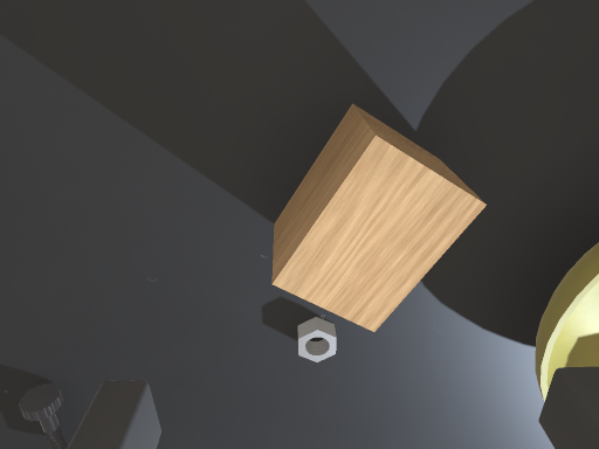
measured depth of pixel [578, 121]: 17.3 centimetres
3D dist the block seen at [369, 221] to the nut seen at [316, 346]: 10.6 centimetres
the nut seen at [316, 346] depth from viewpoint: 22.1 centimetres
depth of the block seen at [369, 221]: 13.9 centimetres
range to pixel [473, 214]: 13.9 centimetres
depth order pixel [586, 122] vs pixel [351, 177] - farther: pixel [586, 122]
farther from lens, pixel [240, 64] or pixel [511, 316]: pixel [511, 316]
